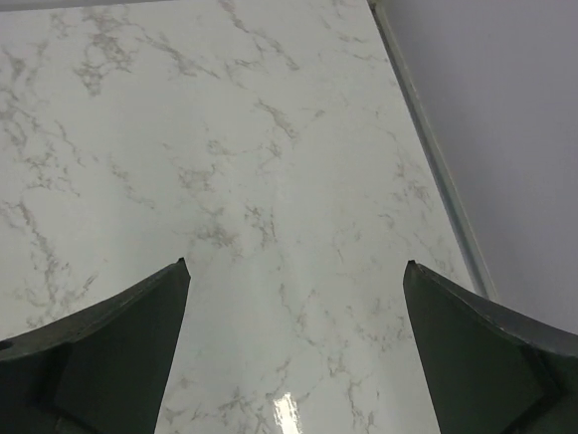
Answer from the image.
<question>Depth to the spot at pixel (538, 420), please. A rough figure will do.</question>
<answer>approximately 6 cm</answer>
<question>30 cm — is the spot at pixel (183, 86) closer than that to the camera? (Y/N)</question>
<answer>N</answer>
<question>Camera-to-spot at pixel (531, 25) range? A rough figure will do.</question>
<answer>approximately 34 cm</answer>
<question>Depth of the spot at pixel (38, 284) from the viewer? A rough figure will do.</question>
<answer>approximately 37 cm</answer>
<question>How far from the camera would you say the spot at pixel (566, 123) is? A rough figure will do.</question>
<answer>approximately 32 cm</answer>
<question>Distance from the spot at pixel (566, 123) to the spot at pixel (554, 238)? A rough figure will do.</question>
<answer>approximately 11 cm</answer>
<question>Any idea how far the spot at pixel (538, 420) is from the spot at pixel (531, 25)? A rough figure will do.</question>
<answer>approximately 38 cm</answer>
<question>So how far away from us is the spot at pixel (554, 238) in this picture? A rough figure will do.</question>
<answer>approximately 36 cm</answer>
